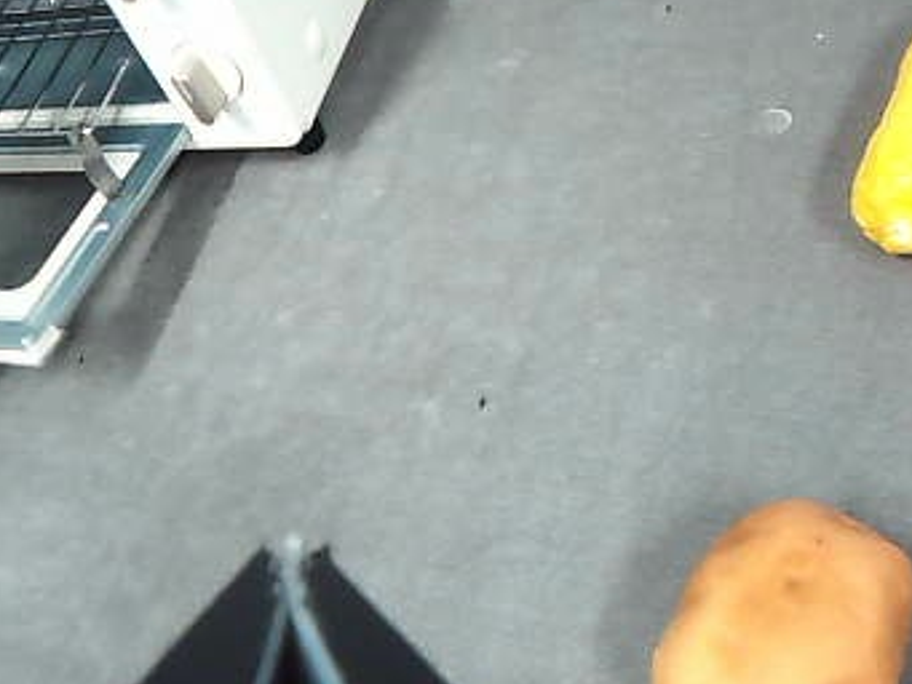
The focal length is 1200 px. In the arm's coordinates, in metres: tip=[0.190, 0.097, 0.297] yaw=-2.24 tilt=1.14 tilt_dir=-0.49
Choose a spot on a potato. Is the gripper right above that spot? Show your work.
Potato: at (787, 637)
Spot straight below the gripper: below the image
Offset right in the image ≈ 0.066 m
Offset up in the image ≈ 0.098 m
Image right, in the arm's axes = (cos(yaw), sin(yaw)) = (cos(-2.24), sin(-2.24)) = (-0.620, -0.784)
Image up, in the arm's axes = (-sin(yaw), cos(yaw)) = (0.784, -0.620)
Move = offset right × image right + offset up × image up = 0.066 × (-0.620, -0.784) + 0.098 × (0.784, -0.620) = (0.036, -0.113) m
Target = tip + move = (0.190, 0.097) + (0.036, -0.113) = (0.226, -0.016) m
Distance to move = √(0.036² + (-0.113)²) = 0.119 m
Lined up (within 0.02 m)? 0.119 ≥ 0.02, so no
